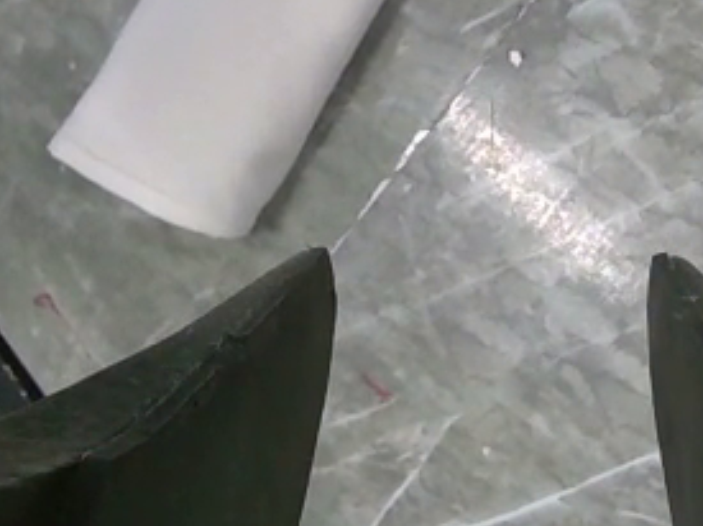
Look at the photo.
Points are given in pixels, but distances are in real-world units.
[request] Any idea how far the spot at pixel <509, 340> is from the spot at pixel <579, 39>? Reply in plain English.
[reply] The distance is about 0.106 m.
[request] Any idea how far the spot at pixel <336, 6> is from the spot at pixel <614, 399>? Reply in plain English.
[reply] The distance is about 0.164 m.
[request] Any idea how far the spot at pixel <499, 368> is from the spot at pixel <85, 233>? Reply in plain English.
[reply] The distance is about 0.199 m.
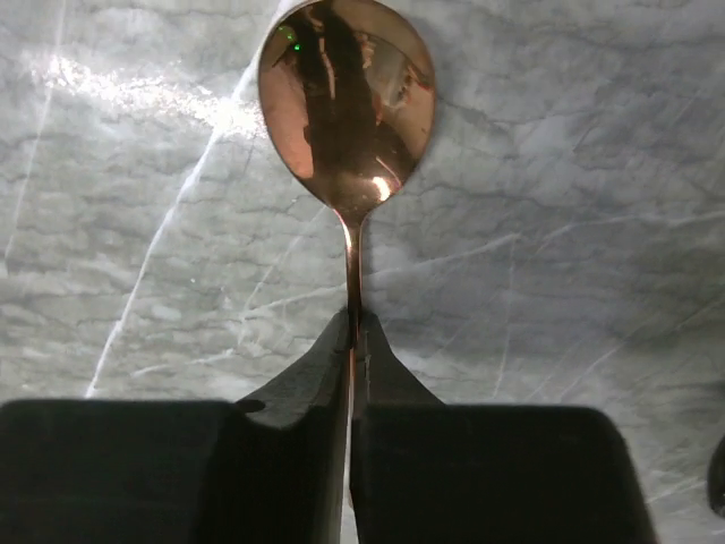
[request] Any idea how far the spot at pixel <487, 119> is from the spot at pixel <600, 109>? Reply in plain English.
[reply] The distance is about 0.027 m.
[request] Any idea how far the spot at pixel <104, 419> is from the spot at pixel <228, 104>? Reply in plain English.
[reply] The distance is about 0.098 m.
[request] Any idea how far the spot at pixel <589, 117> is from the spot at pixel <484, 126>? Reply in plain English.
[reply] The distance is about 0.026 m.
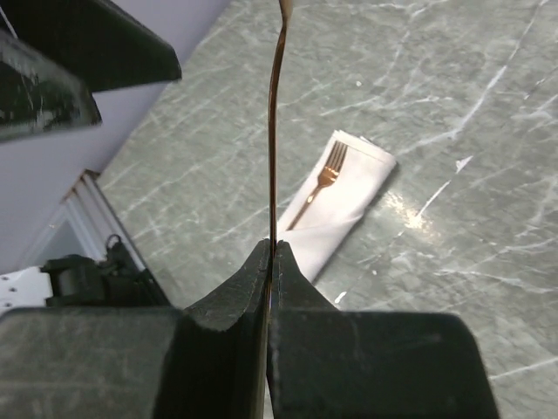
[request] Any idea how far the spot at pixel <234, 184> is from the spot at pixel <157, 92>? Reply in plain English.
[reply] The distance is about 0.301 m.
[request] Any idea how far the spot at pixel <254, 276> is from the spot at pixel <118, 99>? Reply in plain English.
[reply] The distance is about 0.662 m.
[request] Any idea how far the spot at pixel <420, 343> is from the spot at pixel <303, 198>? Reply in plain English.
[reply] The distance is about 0.422 m.
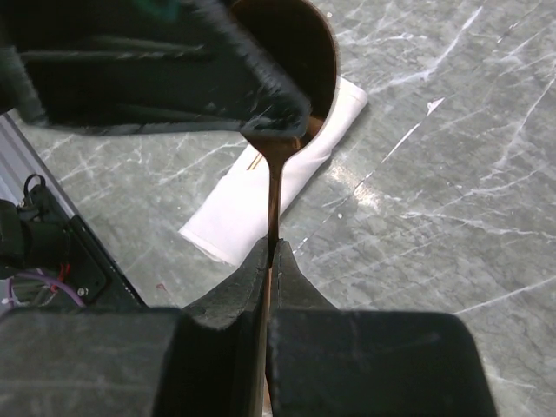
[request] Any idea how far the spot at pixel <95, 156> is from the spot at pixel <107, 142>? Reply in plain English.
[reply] The distance is about 0.027 m.
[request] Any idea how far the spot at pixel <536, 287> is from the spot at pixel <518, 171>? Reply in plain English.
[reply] The distance is about 0.116 m.
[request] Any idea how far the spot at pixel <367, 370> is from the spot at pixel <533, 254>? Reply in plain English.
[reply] The distance is about 0.389 m.
